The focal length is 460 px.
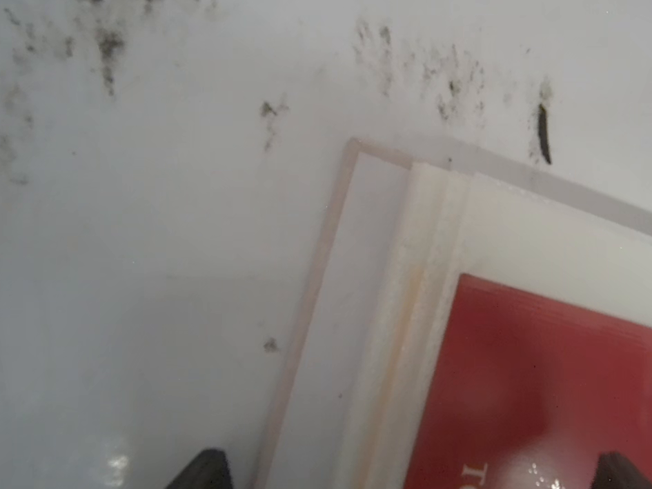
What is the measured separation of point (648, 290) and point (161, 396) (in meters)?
0.119

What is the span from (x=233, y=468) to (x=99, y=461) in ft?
0.083

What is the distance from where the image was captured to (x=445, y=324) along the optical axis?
0.104 m

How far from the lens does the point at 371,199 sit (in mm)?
107

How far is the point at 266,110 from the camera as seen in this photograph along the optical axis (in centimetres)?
10.5

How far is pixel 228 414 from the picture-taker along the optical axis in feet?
0.353

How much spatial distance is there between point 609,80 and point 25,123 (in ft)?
0.435

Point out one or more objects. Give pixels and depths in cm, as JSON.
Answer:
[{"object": "red card", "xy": [629, 374], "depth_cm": 10.3}]

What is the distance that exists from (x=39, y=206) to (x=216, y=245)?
33 millimetres

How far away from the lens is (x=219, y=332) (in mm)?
107

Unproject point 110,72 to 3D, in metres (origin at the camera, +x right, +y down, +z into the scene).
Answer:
(-0.042, -0.033, 0.104)

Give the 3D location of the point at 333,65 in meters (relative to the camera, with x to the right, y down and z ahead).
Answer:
(0.002, -0.038, 0.106)

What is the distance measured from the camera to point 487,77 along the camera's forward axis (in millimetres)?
108

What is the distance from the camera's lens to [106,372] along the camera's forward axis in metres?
0.106

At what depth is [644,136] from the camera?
110 millimetres
